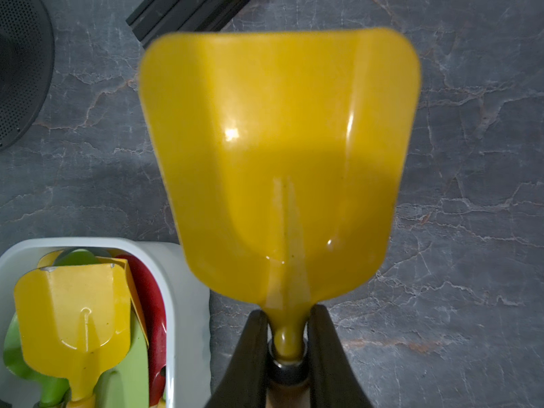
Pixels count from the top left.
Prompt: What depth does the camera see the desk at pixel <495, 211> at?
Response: 6.2 in

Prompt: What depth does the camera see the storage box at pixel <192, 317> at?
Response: 6.6 in

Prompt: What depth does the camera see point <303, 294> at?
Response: 3.3 in

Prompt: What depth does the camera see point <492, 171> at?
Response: 6.2 in

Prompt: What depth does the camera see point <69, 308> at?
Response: 7.5 in

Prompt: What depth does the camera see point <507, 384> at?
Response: 5.9 in

